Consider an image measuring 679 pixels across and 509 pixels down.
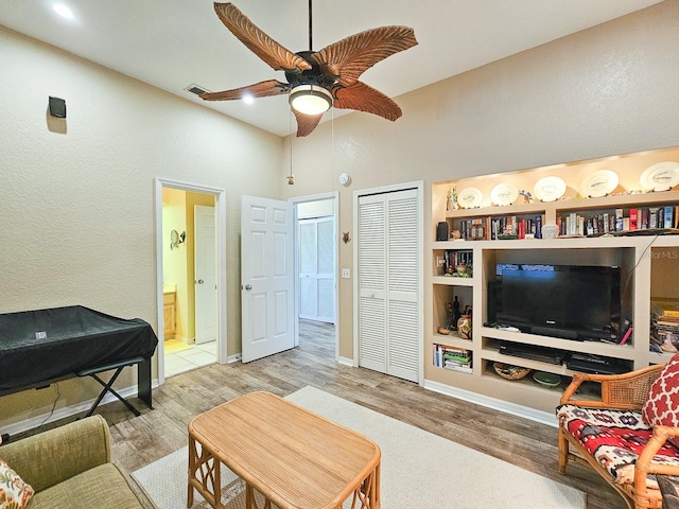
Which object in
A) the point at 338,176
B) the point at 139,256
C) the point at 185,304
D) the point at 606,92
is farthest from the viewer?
the point at 185,304

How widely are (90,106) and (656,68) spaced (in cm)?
452

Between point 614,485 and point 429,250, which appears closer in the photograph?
point 614,485

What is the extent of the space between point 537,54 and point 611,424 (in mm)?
2761

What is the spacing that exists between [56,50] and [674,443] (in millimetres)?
4988

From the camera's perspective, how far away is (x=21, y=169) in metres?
2.38

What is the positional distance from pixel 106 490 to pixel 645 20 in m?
4.14

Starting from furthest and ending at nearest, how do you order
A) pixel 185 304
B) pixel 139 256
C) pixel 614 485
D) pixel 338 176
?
pixel 185 304 > pixel 338 176 > pixel 139 256 > pixel 614 485

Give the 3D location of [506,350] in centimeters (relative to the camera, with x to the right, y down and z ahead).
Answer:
(153, 88, 271)

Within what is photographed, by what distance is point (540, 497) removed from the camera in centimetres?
171

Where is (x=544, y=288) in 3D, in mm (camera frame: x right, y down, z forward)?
(1800, 302, 2604)

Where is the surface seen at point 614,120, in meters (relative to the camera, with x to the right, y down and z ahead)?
(2.04, -0.99, 2.20)

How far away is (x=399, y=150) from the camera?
328 cm

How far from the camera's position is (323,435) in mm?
1562

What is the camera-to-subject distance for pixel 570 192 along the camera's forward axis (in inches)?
103

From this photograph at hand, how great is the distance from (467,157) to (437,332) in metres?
1.79

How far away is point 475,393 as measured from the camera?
2830mm

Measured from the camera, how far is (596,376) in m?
1.89

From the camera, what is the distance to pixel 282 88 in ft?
5.88

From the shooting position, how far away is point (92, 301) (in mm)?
2734

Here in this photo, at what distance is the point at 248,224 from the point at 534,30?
3.36m

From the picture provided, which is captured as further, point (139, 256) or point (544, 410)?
point (139, 256)

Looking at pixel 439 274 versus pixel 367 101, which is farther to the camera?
pixel 439 274
